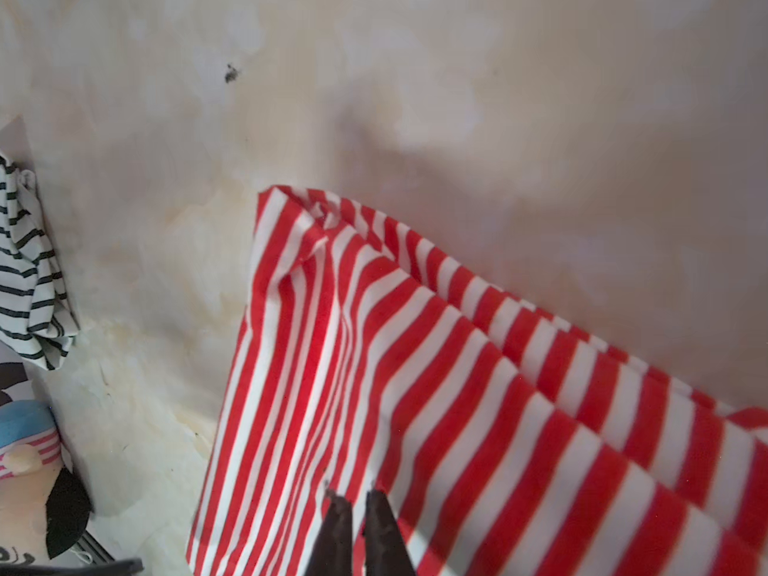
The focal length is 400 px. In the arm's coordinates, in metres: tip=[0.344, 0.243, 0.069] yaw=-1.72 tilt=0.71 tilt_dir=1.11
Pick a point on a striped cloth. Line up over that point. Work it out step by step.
Striped cloth: at (13, 278)
Where the gripper would land: (399, 468)
Gap right in the image ≈ -0.418 m
Gap up in the image ≈ -0.012 m (as if seen from straight overhead; perspective puts the point's pixel above the landing spot)
Image right, in the arm's axes = (cos(yaw), sin(yaw)) = (cos(-1.72), sin(-1.72)) = (-0.149, -0.989)
Image up, in the arm's axes = (-sin(yaw), cos(yaw)) = (0.989, -0.149)
Move = gap right · image right + gap up · image up = -0.418 · (-0.149, -0.989) + (-0.012) · (0.989, -0.149) = (0.050, 0.415) m
Goal = tip + move = (0.344, 0.243) + (0.050, 0.415) = (0.394, 0.658) m
Length of the move = √(0.050² + 0.415²) = 0.418 m
Lined up already (within 0.02 m)? 0.418 ≥ 0.02, so no
